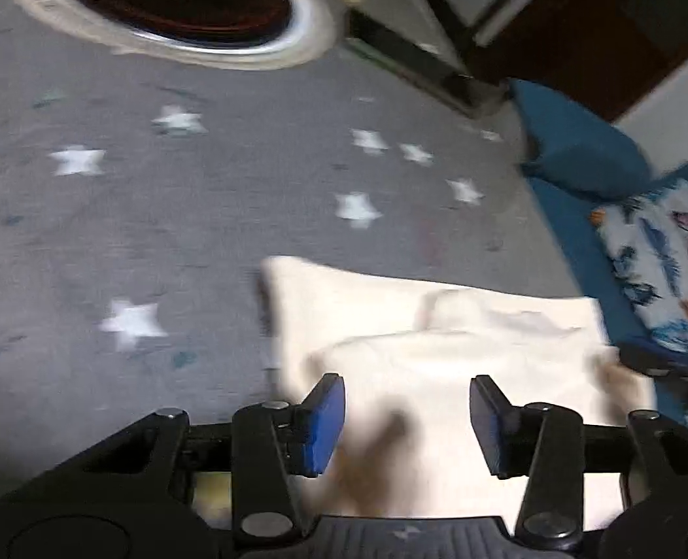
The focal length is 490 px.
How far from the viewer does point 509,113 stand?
1.186 metres

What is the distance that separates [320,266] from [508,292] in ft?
0.541

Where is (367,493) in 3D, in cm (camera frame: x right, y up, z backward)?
(0.8, -9.2, -19.4)

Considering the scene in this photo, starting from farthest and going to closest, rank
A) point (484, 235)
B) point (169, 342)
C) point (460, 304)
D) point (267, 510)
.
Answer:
point (484, 235) > point (460, 304) > point (169, 342) > point (267, 510)

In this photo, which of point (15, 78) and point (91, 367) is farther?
point (15, 78)

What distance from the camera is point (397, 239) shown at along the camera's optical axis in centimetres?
30.8

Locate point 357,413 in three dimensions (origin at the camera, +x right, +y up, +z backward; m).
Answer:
(0.005, -0.060, -0.213)

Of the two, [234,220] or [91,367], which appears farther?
[234,220]

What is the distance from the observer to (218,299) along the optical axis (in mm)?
220

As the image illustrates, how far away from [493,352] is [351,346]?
0.088 m

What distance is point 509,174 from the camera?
454 millimetres

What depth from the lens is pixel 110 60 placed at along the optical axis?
10.05 inches

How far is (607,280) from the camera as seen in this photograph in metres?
1.184

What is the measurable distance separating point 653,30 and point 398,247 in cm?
214.4

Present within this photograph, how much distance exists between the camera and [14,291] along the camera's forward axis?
0.549 ft

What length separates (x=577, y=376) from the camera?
30.1cm

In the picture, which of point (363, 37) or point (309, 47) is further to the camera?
point (363, 37)

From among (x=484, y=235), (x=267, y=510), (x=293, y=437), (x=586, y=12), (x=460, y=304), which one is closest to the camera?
(x=267, y=510)

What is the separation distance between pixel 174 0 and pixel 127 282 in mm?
256

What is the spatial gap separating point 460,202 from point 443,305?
0.134 metres

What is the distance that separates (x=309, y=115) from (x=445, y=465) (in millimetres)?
243

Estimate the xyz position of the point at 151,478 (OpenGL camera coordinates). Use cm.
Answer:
(-3.2, -3.2, -7.0)

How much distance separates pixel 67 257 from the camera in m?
0.188
